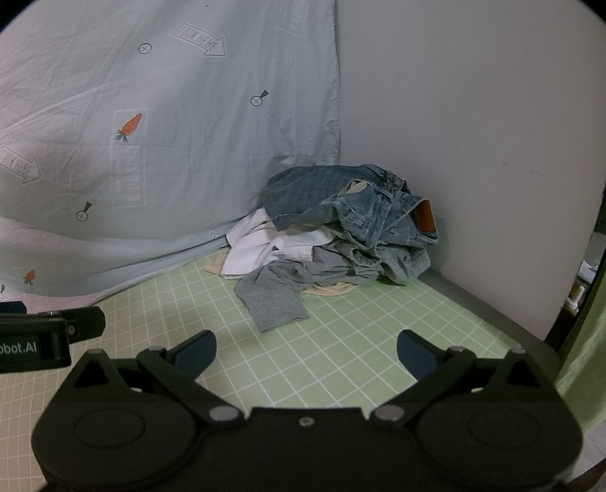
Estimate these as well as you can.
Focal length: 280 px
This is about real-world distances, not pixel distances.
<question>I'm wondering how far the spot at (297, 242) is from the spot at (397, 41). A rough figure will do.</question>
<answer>About 51 cm, straight-line.</answer>
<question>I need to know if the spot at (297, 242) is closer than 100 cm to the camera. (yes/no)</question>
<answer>yes</answer>
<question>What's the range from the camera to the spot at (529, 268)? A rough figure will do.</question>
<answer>41 cm or so.</answer>
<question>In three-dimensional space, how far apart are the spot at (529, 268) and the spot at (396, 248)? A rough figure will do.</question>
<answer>My estimate is 28 cm.</answer>
